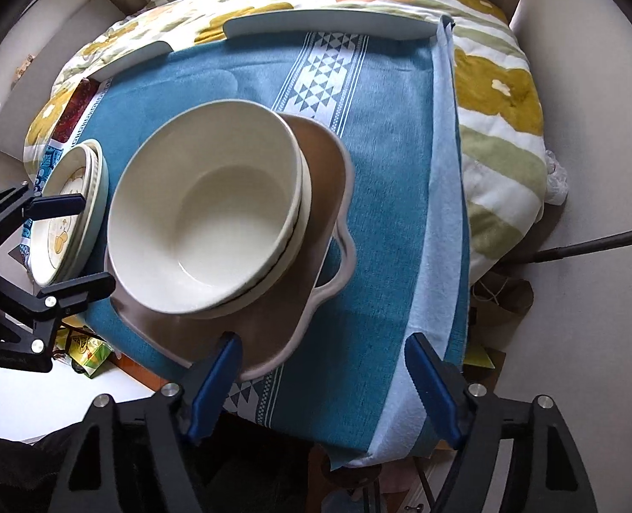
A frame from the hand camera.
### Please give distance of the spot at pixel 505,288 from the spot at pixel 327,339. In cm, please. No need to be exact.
57

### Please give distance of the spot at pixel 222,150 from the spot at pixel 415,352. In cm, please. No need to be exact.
15

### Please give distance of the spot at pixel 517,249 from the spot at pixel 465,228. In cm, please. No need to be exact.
41

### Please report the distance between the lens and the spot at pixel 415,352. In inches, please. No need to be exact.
4

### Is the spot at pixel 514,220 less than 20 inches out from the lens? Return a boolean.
True

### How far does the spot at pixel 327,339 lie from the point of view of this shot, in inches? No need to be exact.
6

